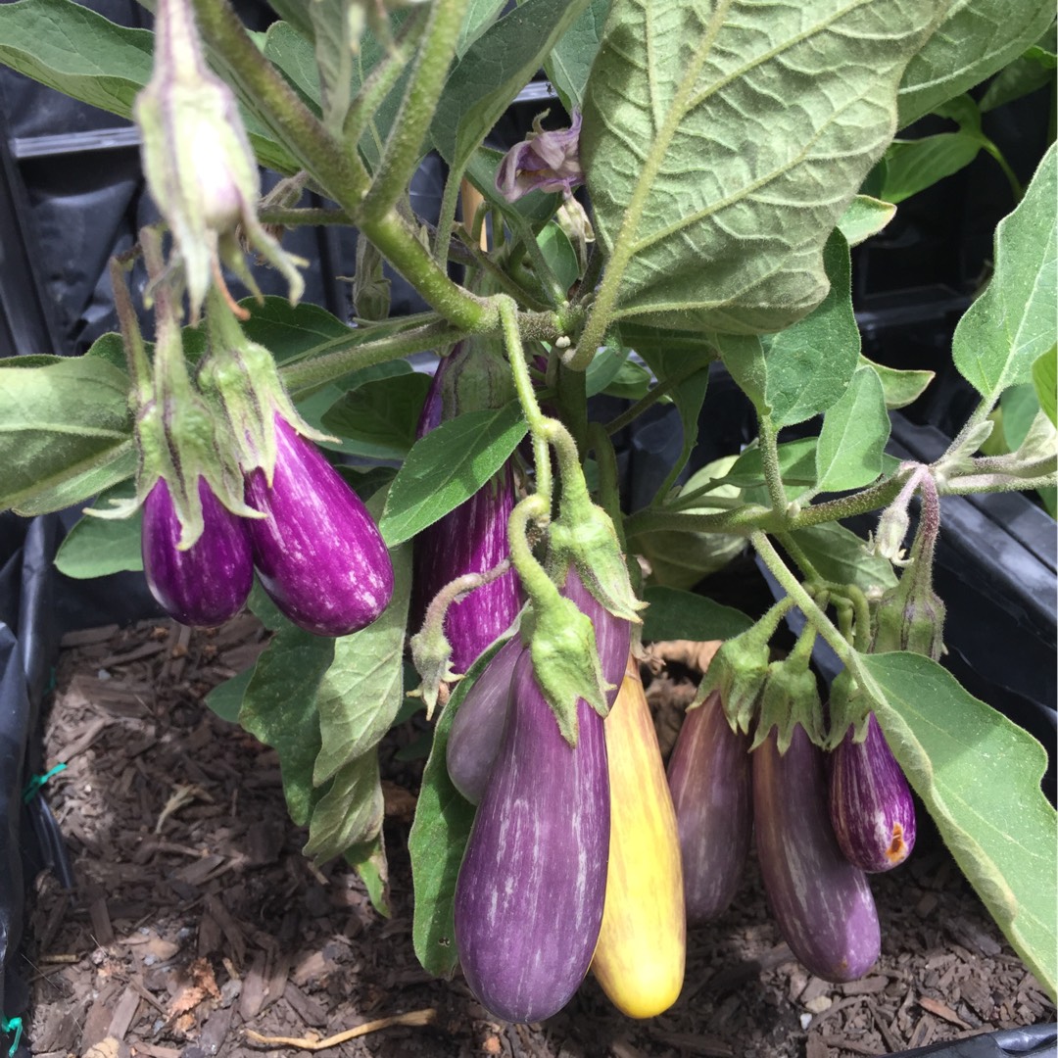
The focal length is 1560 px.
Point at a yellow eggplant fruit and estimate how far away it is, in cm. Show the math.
Location: (639, 867)
Endpoints: (630, 657), (646, 1016)
Apparent span = sqrt((646 - 630)^2 + (1016 - 657)^2) = 359 px
True span: about 11.0 cm
Depth = focal length * true span / apparent span = 1560 * 11.0 / 359 = 47.8 cm
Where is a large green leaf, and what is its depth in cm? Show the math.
Location: (449, 468)
Endpoints: (381, 530), (517, 407)
Apparent span = sqrt((517 - 381)^2 + (530 - 407)^2) = 183 px
True span: about 5.2 cm
Depth = focal length * true span / apparent span = 1560 * 5.2 / 183 = 44.3 cm
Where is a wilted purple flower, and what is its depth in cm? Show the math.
Location: (543, 162)
Endpoints: (499, 190), (580, 134)
Apparent span = sqrt((580 - 499)^2 + (190 - 134)^2) = 98 px
True span: about 3.1 cm
Depth = focal length * true span / apparent span = 1560 * 3.1 / 98 = 49.3 cm
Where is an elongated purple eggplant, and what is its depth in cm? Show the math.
Location: (534, 860)
Endpoints: (518, 1019), (528, 653)
Apparent span = sqrt((528 - 518)^2 + (1019 - 653)^2) = 366 px
True span: about 9.5 cm
Depth = focal length * true span / apparent span = 1560 * 9.5 / 366 = 40.5 cm
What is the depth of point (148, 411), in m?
0.364
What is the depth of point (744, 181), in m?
0.401
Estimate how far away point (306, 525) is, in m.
0.382
